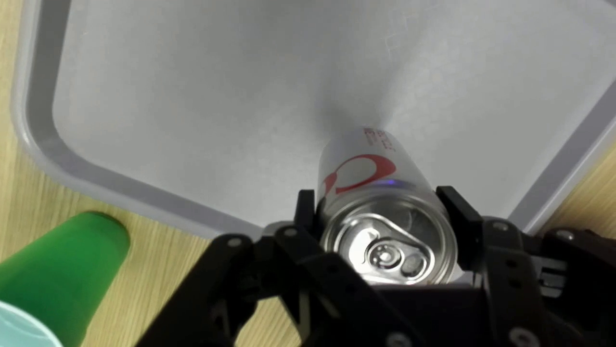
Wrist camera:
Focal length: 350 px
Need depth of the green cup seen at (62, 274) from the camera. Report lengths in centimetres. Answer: 23.1
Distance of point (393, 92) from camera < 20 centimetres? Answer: No
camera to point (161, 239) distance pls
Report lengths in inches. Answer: 12.4
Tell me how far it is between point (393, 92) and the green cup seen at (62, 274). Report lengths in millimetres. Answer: 262
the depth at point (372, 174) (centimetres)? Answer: 14.9
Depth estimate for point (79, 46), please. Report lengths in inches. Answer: 9.8
